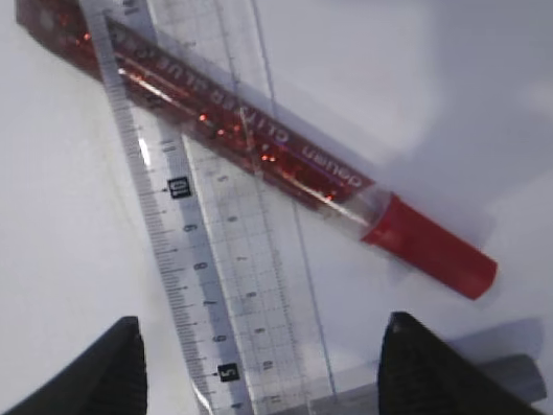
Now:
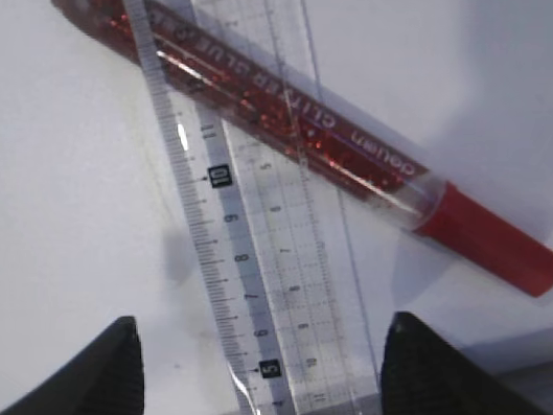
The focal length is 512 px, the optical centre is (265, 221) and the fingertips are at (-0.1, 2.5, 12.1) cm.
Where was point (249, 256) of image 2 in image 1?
[208, 264]
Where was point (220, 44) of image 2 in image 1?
[179, 63]
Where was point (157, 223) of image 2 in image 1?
[118, 234]
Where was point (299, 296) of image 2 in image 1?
[256, 302]
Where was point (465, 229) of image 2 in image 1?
[408, 237]
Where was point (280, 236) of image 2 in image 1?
[237, 245]
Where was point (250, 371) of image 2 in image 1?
[209, 375]
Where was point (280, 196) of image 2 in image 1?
[237, 206]
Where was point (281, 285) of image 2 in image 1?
[238, 291]
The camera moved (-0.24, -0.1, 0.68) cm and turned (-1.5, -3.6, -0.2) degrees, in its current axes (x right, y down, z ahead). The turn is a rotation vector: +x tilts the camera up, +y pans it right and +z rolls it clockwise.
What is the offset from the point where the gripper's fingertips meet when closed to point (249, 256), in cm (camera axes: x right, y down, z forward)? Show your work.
Match in image 1: (208, 264)
Lens distortion: small
Without the rotation = (208, 264) rotated by (1.5, 3.6, 0.2) degrees = (240, 250)
Parallax in x = 240 - 249 = -9 px, too small to triangulate
Estimated depth ~ 12.0 cm
Right of the camera = (x - centre x) * depth / focal length = (249 - 265) * 12.0 / 512 = -0.4 cm
Down from the camera = (y - centre y) * depth / focal length = (256 - 221) * 12.0 / 512 = 0.8 cm
From the fingertips = (right, down, depth) - fingertips = (-0.4, 0.8, 12.0) - (-0.1, 2.5, 12.1) = (-0.3, -1.7, -0.1) cm
Between the fingers? maybe
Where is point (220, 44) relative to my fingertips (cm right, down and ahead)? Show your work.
Match in image 1: (179, 63)
Lens distortion: small
Without the rotation = (179, 63) rotated by (1.5, 3.6, 0.2) degrees = (212, 49)
Parallax in x = 212 - 220 = -8 px, too small to triangulate
Estimated depth ~ 11.0 cm
Right of the camera = (x - centre x) * depth / focal length = (220 - 265) * 11.0 / 512 = -1.0 cm
Down from the camera = (y - centre y) * depth / focal length = (44 - 221) * 11.0 / 512 = -3.8 cm
From the fingertips = (right, down, depth) - fingertips = (-1.0, -3.8, 11.0) - (-0.1, 2.5, 12.1) = (-0.9, -6.3, -1.1) cm
Between the fingers? no
